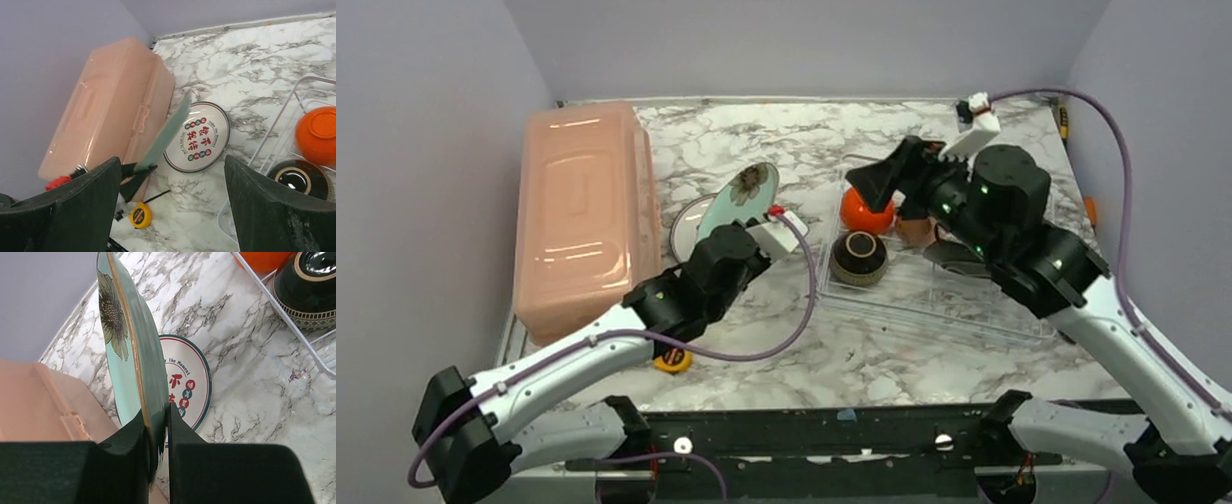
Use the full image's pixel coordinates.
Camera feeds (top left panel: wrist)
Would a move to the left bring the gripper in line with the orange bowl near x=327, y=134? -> no
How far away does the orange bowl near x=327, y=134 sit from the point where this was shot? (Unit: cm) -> 35.7cm
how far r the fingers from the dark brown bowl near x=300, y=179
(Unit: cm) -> 28.5cm
